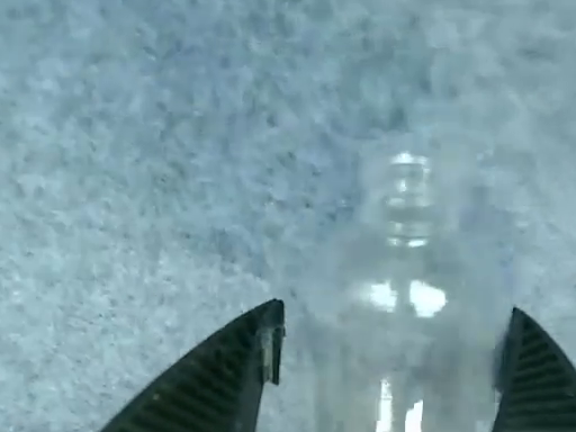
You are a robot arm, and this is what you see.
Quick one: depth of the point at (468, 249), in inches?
It's 4.7 in away.
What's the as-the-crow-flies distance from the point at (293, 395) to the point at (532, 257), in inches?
I'd say 3.1 in.
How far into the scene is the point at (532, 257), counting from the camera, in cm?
The camera is 11.5 cm from the point at (532, 257).
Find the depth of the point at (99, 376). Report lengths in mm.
It's 168 mm away.
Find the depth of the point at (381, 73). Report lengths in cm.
The point at (381, 73) sits about 10.8 cm away.
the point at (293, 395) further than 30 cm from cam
No
